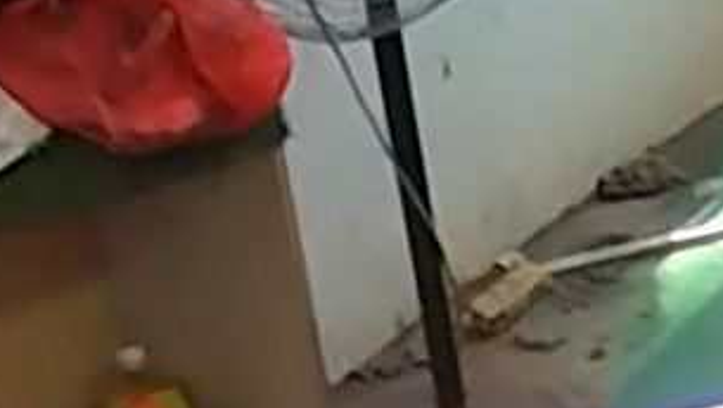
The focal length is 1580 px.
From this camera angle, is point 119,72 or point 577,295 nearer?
point 119,72

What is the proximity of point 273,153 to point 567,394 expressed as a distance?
2.298 ft

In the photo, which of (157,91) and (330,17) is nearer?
(157,91)

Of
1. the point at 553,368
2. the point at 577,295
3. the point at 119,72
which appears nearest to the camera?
the point at 119,72

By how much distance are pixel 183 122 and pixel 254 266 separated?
16.8 cm

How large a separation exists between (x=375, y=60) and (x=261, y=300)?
434mm

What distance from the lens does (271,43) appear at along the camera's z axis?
4.917ft

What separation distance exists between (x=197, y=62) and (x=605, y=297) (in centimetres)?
133.2

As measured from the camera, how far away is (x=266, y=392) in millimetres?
1633

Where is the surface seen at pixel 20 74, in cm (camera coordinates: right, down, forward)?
(-32.0, -12.3, 154.3)

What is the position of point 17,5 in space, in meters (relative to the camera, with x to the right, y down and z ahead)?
(-0.328, -0.191, 1.571)

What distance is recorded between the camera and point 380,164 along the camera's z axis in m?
1.941

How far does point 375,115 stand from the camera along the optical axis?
1929 mm

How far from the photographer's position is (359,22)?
5.918 ft

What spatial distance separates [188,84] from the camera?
1.478 m

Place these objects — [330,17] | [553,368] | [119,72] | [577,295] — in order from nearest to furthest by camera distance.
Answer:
[119,72] < [330,17] < [553,368] < [577,295]

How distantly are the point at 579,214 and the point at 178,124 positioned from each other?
5.240 feet

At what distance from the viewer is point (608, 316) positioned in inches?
103.34

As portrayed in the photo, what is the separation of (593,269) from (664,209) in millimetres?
261

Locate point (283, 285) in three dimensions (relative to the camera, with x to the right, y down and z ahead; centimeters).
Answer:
(-7.8, 8.2, 161.4)

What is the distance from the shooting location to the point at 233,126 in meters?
1.488

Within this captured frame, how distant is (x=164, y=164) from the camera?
1450 millimetres
